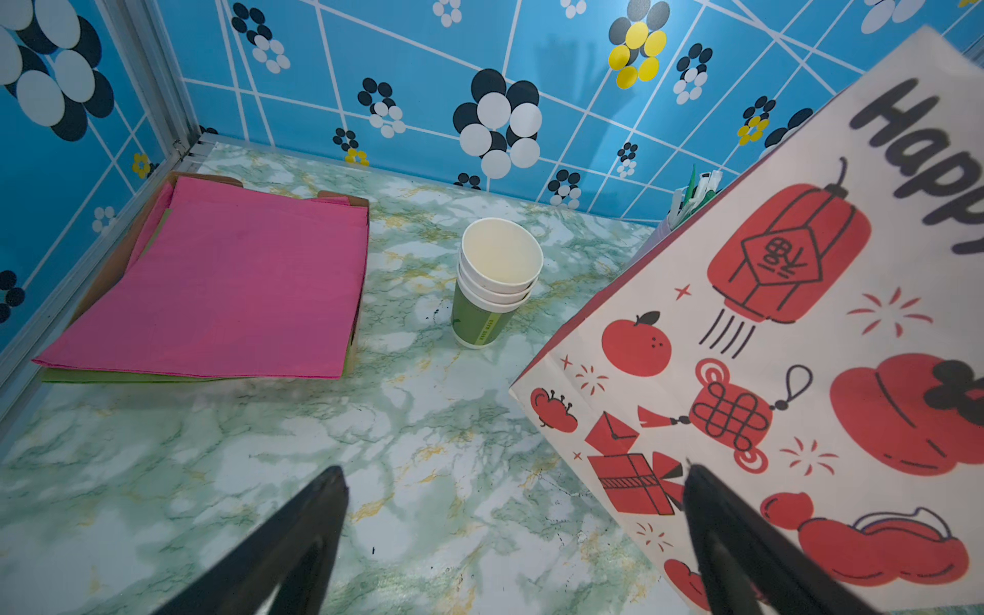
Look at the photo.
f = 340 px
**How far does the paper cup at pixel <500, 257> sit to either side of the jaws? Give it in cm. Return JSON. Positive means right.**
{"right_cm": -0.8}

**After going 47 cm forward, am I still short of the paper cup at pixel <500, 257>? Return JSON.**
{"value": false}

